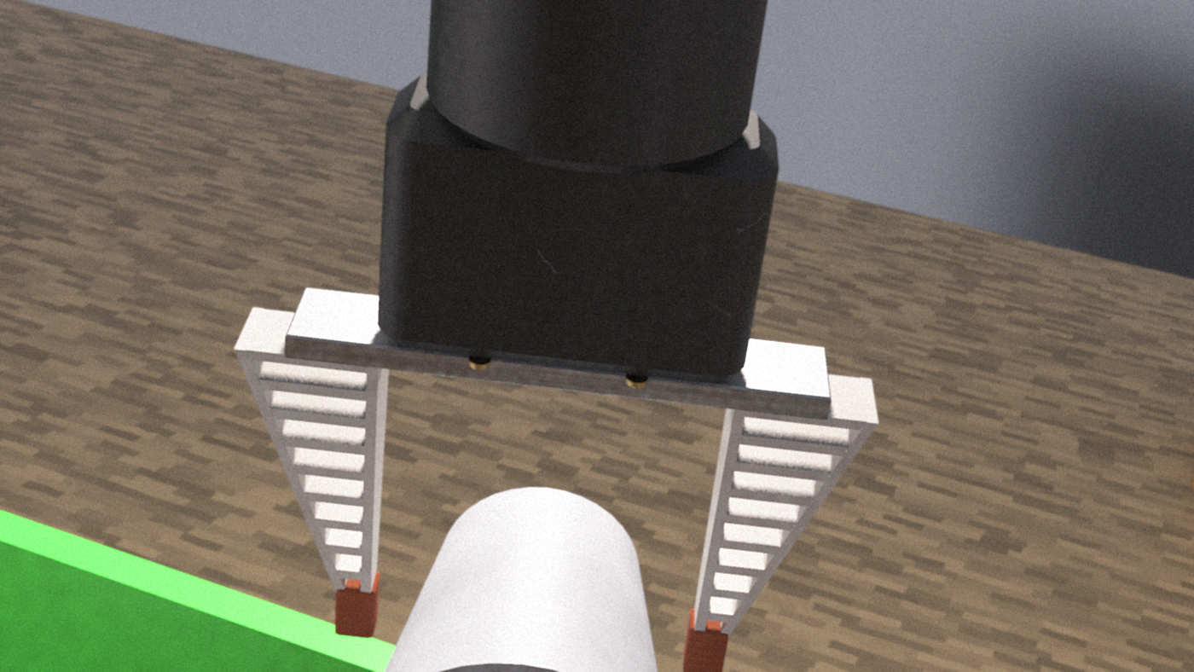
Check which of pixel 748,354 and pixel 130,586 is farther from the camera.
pixel 130,586

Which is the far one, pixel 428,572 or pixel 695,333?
pixel 428,572

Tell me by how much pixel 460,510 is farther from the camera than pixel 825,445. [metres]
2.593

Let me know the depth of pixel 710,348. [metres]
0.362

